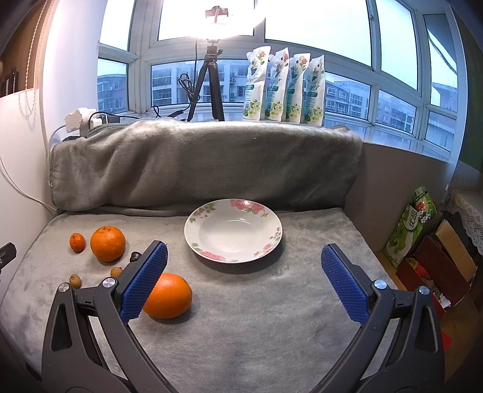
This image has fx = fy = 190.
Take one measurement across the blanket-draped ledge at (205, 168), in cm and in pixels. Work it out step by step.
Real size ≈ 17.3 cm
Opposite edges: (205, 203), (206, 122)
Apparent size = √((206 - 205)² + (203 - 122)²) = 81 px
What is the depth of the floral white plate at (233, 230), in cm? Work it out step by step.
Real size ≈ 18.2 cm
Opposite edges: (183, 231), (283, 231)
Apparent size = 283 - 183 = 100 px
Distance from the camera = focal length · real size / apparent size = 190 · 18.2 / 100 = 34.6 cm
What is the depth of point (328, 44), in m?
0.857
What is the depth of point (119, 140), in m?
0.323
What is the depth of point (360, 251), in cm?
30.6
